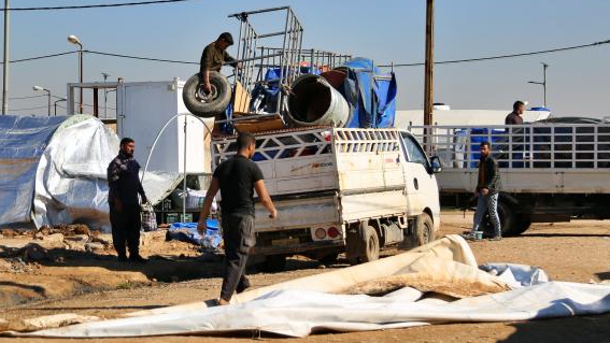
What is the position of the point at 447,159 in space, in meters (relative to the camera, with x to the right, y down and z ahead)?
(3.18, -0.27, 22.88)

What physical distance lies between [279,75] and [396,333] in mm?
8096

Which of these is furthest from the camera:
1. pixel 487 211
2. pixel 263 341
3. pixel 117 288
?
pixel 487 211

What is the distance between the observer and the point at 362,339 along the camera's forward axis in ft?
28.8

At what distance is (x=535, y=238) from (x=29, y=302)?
1167cm

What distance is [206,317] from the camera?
8930 millimetres

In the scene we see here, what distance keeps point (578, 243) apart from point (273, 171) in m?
7.69

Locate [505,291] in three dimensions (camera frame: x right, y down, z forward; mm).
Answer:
(2109, 1270, 10785)

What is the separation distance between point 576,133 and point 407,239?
5805 millimetres

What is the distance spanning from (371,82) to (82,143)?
35.9ft

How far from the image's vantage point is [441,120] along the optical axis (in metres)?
64.2

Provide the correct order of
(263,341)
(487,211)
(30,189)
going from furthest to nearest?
(30,189)
(487,211)
(263,341)

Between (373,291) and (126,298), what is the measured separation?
3.26 metres

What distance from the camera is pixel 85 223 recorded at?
2518cm

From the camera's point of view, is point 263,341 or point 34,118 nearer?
point 263,341

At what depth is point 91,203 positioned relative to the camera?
24894 mm

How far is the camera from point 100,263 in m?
16.7

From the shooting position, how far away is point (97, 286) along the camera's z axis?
48.6 feet

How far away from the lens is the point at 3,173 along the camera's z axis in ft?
82.7

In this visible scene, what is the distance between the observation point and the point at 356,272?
1191cm

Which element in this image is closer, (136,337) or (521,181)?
(136,337)

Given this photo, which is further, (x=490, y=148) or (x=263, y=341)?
(x=490, y=148)

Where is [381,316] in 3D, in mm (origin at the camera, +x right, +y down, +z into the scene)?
(695, 1321, 9311)
